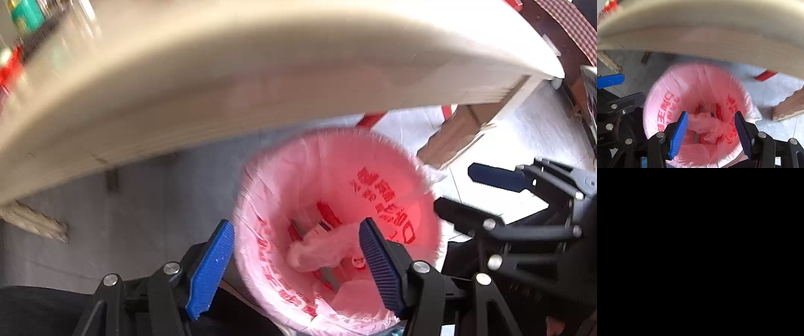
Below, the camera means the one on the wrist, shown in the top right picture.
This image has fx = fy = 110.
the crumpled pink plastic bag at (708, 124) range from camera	13.5 in
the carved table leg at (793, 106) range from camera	9.4 in
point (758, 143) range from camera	2.5 in
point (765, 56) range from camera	4.6 in
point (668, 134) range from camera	3.1 in
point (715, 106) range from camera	18.7 in
